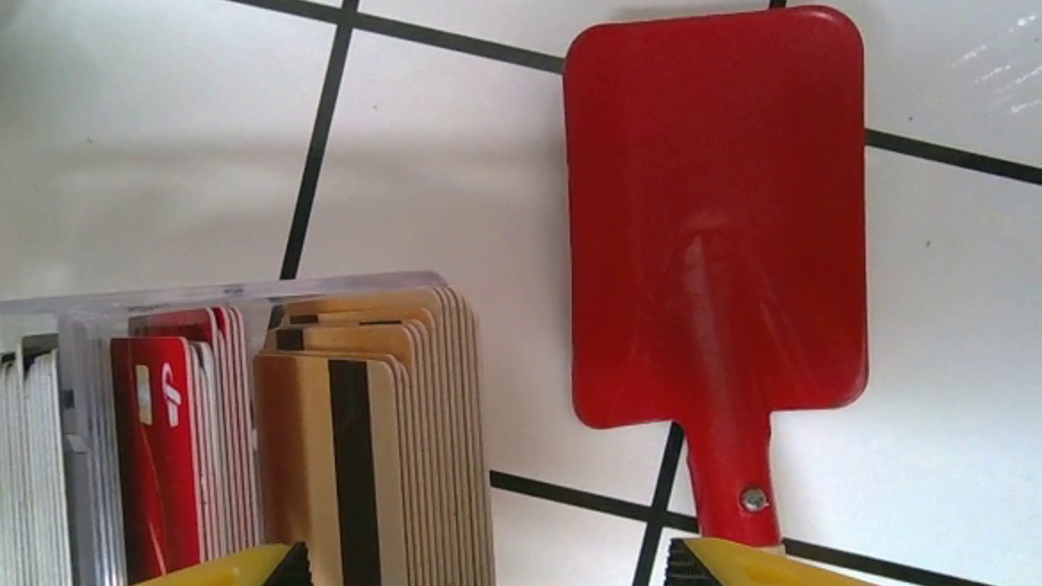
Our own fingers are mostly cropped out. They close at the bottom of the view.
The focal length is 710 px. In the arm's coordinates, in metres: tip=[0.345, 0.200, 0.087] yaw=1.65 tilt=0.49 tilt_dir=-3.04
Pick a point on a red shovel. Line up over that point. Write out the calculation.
Red shovel: pixel (715, 129)
Spot straight below the gripper: (487, 578)
Offset right in the image ~ 0.051 m
Offset up in the image ~ 0.077 m
Image right, in the arm's axes = (cos(yaw), sin(yaw)) = (cos(1.65), sin(1.65)) = (-0.079, 0.997)
Image up, in the arm's axes = (-sin(yaw), cos(yaw)) = (-0.997, -0.079)
Move = offset right * image right + offset up * image up = 0.051 * (-0.079, 0.997) + 0.077 * (-0.997, -0.079) = (-0.081, 0.045) m
Goal = tip + move = (0.345, 0.200) + (-0.081, 0.045) = (0.264, 0.245) m
Distance to move = sqrt((-0.081)**2 + 0.045**2) = 0.093 m
Lined up before the move (within 0.02 m)? 0.093 >= 0.02, so no
